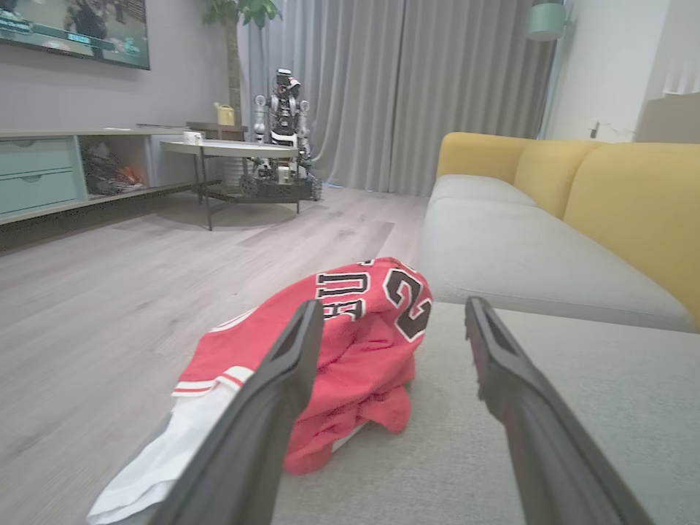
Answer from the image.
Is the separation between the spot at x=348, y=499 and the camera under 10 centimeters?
No
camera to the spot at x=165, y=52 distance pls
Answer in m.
2.781 meters
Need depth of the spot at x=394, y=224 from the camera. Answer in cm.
257.7 centimeters
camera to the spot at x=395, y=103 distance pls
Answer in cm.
369.5 centimeters
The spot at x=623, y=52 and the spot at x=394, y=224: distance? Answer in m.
1.680 meters
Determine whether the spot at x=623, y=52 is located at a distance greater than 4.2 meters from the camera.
No
